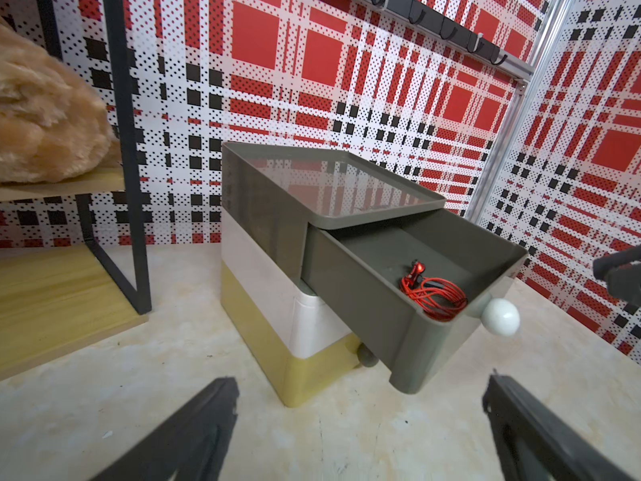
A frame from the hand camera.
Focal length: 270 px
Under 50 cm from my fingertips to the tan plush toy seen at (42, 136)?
Yes.
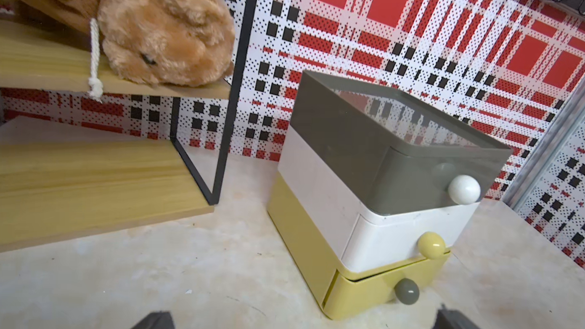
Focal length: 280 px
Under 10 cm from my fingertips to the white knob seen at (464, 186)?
No.
